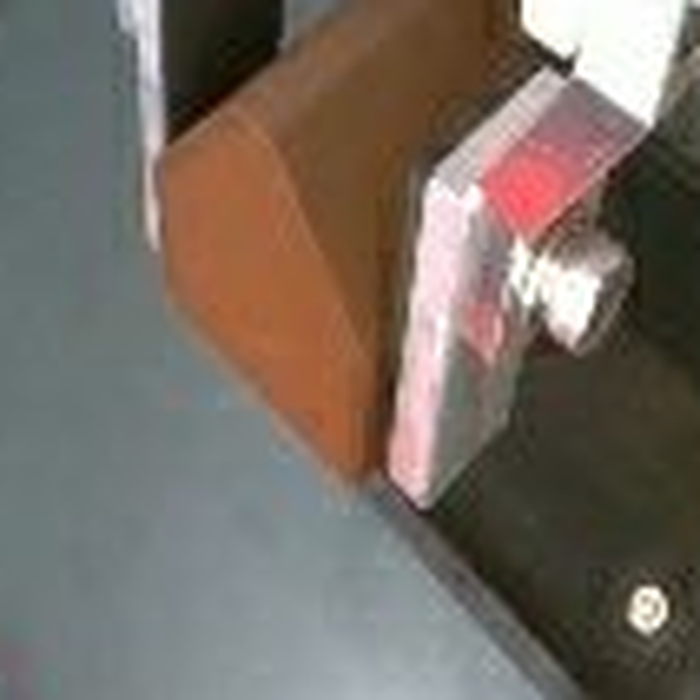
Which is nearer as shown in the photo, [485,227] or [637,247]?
[485,227]

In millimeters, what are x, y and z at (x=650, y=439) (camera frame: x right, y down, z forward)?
(85, 20, 304)

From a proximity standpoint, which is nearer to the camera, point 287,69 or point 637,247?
point 287,69

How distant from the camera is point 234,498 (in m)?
0.342

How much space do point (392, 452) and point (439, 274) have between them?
2.4cm

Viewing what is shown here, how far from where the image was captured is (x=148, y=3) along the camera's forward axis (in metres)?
0.138

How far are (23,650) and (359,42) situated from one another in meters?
0.268

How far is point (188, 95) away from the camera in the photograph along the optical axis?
0.146 metres

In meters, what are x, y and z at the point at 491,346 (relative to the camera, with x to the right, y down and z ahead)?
(0.015, 0.000, 0.116)

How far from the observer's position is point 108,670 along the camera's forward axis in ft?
1.117

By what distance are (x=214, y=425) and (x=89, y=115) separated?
10.7 centimetres

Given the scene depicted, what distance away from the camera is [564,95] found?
0.118 m

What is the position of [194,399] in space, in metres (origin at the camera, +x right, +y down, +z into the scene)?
(-0.053, 0.013, 0.353)

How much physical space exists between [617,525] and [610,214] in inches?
2.59

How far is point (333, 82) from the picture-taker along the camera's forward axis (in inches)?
5.14

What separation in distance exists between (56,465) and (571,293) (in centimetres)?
28.3

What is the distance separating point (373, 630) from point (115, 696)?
0.091 m

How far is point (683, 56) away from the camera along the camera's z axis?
0.106 meters

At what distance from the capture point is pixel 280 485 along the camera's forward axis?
0.338m

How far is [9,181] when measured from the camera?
393 mm
